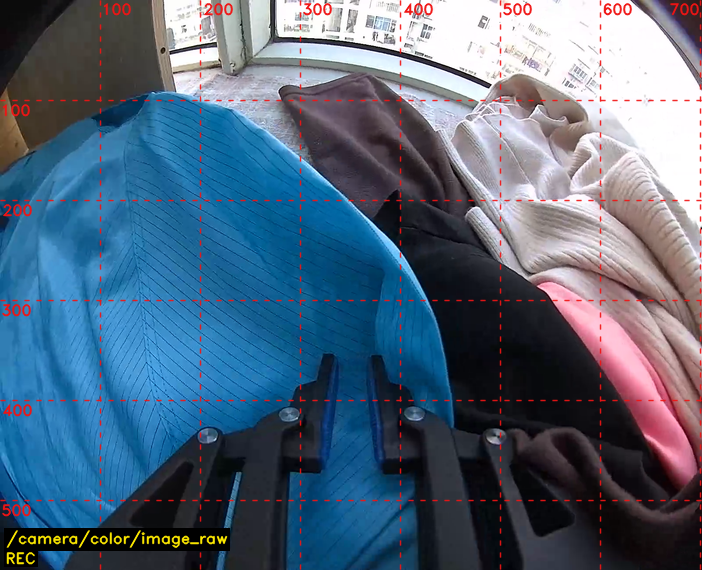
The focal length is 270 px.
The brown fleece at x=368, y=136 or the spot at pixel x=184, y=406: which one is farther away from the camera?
brown fleece at x=368, y=136

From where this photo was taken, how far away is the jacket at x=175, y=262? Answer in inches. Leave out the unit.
5.2

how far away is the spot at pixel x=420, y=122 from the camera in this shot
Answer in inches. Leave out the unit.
7.9

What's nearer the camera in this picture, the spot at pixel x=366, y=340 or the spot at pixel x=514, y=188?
spot at pixel x=366, y=340

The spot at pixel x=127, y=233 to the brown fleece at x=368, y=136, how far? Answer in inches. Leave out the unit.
7.9

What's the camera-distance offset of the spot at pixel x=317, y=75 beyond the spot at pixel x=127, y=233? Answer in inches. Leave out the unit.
4.2

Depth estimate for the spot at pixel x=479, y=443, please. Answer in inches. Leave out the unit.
2.7

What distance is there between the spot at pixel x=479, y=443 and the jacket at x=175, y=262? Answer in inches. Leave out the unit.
6.7

